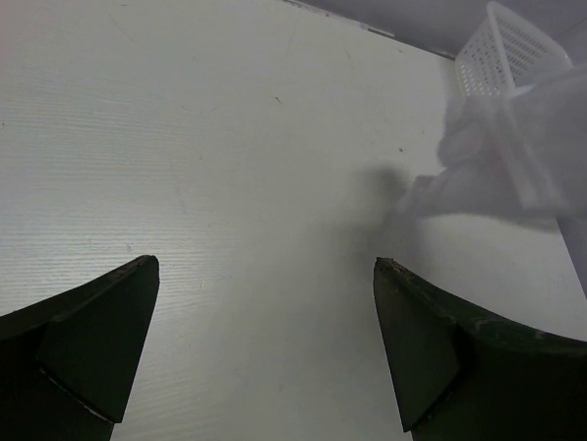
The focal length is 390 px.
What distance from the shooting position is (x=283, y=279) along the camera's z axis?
1.320 ft

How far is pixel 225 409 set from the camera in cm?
33.0

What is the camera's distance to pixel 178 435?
1.002ft

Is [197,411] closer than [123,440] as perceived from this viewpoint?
No

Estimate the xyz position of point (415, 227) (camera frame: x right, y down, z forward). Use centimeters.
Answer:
(16.6, 1.0, 53.3)

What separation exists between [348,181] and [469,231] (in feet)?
0.753

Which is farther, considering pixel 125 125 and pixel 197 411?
pixel 125 125

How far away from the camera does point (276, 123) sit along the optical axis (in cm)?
46.6

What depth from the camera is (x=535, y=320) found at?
61.1 centimetres

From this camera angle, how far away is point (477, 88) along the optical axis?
66.6cm

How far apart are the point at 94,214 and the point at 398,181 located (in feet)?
1.281

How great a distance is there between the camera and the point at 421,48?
2.461 feet

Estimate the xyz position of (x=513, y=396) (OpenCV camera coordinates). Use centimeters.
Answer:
(3.5, 2.8, 6.1)

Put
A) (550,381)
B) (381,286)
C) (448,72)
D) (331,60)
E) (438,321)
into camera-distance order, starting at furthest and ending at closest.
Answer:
(448,72)
(331,60)
(381,286)
(438,321)
(550,381)

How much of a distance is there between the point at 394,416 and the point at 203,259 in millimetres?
268

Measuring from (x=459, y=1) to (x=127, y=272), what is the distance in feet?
2.450

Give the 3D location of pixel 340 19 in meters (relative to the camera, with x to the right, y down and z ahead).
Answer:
(0.075, -0.320, 0.615)

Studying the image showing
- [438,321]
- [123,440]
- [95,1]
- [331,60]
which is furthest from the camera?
[331,60]

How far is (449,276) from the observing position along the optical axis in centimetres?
53.7

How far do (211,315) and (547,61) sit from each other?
830mm

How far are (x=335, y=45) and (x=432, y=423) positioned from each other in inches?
22.48

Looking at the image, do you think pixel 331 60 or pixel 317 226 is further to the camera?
pixel 331 60

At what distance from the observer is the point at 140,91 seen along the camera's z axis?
15.17 inches
